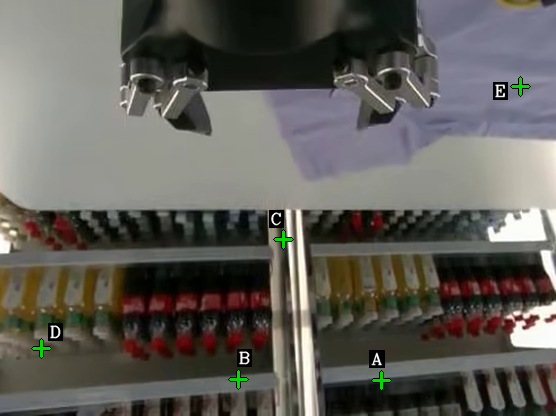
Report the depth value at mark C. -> 110.1 centimetres
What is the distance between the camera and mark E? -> 38.3 centimetres
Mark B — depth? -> 101.9 centimetres
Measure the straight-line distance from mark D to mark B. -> 61.5 centimetres
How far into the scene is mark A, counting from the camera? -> 110.1 centimetres
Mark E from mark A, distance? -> 96.3 centimetres
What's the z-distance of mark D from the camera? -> 114.4 centimetres
